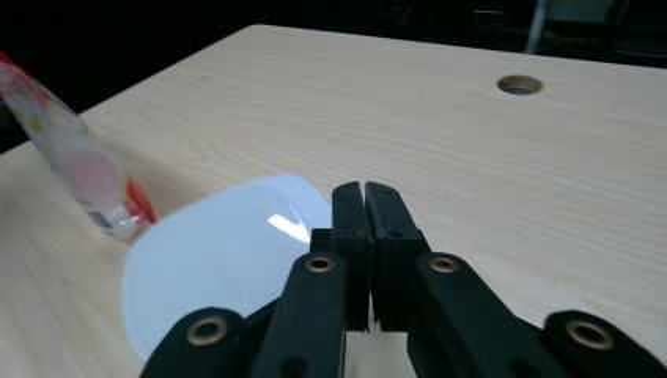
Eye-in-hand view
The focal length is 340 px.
Is the camera more than 20 cm away from the point at (99, 303)? yes
i need the depth for the point at (283, 139)
Measure in cm. Round it. Tell me briefly. Maybe 39 cm.
camera to the point at (452, 76) distance pls
Measure in cm. Round it. Answer in a sentence. It's 44 cm away.
Find the real distance, not the image one, between the point at (77, 352) and the point at (458, 216). Measure in cm. Round it. Tell me briefly. About 30 cm apart.
How far back from the lens is the point at (131, 344) (cm)? Round it. Answer in a sentence. The point at (131, 344) sits about 23 cm away.
how far between the point at (452, 76) and the point at (131, 344)
Measure in cm. Round it. Tell me briefly. Best guess: 44 cm.
Estimate the camera's range to the point at (458, 216). Measure in cm. Round it. Answer in a sentence. I'd say 28 cm.
What distance is the point at (645, 227) from the camera at (cm)? Round it. Tell me briefly. 24 cm or so.
